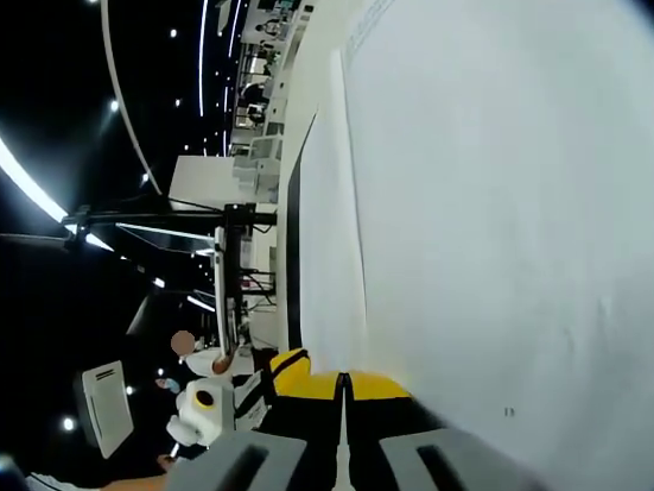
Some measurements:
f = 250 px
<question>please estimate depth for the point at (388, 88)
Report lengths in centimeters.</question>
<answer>10.2 centimeters.</answer>
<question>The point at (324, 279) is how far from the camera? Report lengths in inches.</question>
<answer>7.7 inches.</answer>
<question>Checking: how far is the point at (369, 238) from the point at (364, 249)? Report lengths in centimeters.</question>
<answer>0.7 centimeters.</answer>
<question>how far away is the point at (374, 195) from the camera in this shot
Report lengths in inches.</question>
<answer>4.5 inches.</answer>
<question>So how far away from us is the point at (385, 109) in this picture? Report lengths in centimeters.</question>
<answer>10.5 centimeters.</answer>
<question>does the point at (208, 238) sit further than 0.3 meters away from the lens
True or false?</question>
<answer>True.</answer>
